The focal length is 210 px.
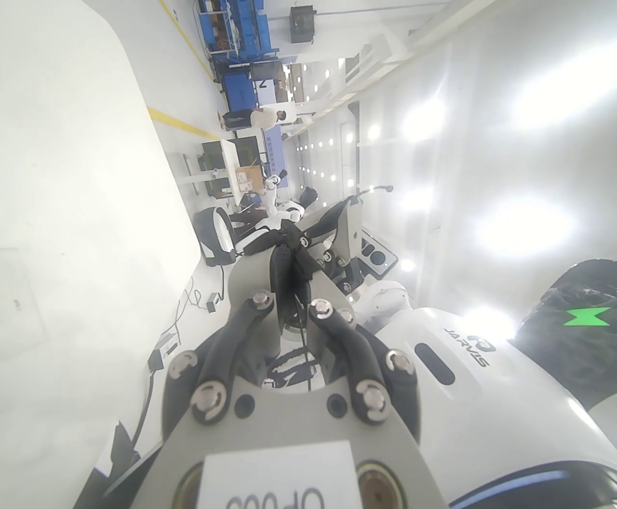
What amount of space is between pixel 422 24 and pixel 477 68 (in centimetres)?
176.4

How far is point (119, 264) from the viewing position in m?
0.373

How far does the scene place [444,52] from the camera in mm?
3475

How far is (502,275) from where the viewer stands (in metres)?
3.213

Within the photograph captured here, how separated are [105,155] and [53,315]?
0.292 meters

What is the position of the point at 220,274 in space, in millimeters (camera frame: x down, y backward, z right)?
(315, -3048, -1084)

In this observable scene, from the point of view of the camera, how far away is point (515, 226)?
9.708 feet

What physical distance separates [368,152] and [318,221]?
20.793ft

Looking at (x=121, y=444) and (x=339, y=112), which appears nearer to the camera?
(x=121, y=444)

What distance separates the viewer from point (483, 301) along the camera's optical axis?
11.615 feet

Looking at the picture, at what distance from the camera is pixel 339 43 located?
15.368ft

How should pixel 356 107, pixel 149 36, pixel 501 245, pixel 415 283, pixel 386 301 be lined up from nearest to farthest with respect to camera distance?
pixel 386 301 → pixel 149 36 → pixel 501 245 → pixel 415 283 → pixel 356 107

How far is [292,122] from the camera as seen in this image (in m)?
7.058

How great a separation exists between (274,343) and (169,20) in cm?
480.3

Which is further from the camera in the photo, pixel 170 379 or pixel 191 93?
pixel 191 93

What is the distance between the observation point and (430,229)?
4.225 m

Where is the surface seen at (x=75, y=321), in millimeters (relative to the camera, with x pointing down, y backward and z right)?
(88, -278, -286)

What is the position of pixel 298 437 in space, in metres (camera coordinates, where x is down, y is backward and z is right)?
(0.045, -0.053, 0.000)

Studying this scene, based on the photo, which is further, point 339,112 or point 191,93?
point 339,112

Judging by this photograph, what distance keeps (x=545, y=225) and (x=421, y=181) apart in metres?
2.025

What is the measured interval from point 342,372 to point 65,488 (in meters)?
0.370

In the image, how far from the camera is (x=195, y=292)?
7.241 feet

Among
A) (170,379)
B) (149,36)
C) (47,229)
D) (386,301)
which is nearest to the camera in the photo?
(170,379)
